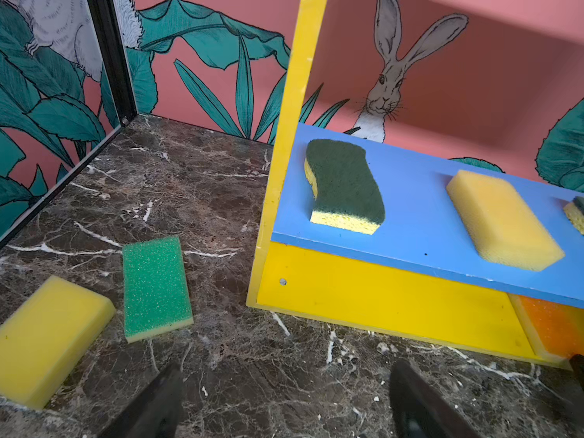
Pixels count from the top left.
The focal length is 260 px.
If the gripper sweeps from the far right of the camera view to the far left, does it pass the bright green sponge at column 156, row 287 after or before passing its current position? After.
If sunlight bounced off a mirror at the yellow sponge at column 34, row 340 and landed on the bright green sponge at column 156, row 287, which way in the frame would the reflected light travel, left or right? Right.
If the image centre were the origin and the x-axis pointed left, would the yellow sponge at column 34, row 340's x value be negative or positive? Positive.
